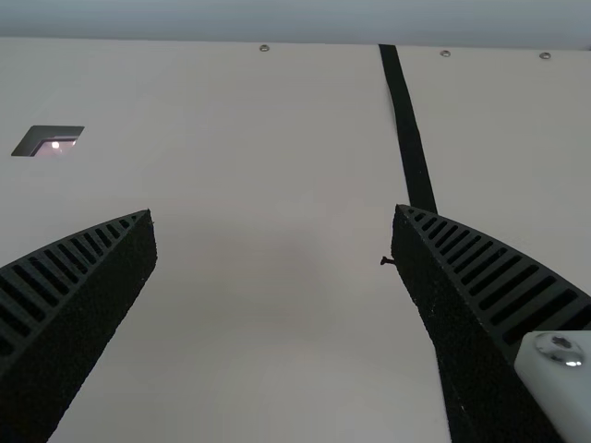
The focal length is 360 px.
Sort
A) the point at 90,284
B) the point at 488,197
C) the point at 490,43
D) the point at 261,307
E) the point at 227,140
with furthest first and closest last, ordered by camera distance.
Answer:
the point at 490,43, the point at 227,140, the point at 488,197, the point at 261,307, the point at 90,284

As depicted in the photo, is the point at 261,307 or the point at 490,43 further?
the point at 490,43

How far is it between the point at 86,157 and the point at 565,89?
60.2cm

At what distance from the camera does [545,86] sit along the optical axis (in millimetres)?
478

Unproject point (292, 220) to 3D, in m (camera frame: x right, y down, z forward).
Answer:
(-0.004, -0.001, 0.342)

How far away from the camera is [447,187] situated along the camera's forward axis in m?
0.367

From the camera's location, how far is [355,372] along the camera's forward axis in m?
0.260

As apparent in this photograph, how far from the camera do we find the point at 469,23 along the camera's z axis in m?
0.548

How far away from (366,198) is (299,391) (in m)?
0.188

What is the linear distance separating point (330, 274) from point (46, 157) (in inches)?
13.19

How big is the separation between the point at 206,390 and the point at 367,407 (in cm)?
11.2

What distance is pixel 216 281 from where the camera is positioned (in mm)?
304

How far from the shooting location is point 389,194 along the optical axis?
0.362 m

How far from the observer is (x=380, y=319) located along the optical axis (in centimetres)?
28.4

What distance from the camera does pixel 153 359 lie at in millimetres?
265

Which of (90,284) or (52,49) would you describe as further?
(52,49)

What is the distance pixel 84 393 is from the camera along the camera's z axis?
0.251m

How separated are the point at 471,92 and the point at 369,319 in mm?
349

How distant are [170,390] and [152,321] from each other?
56 mm

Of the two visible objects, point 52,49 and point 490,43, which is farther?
point 490,43

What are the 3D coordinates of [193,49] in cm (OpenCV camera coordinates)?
(-15.0, -25.1, 52.7)

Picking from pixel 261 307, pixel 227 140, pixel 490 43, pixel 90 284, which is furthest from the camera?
pixel 490 43

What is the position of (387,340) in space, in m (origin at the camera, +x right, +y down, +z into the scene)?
(0.069, 0.090, 0.275)
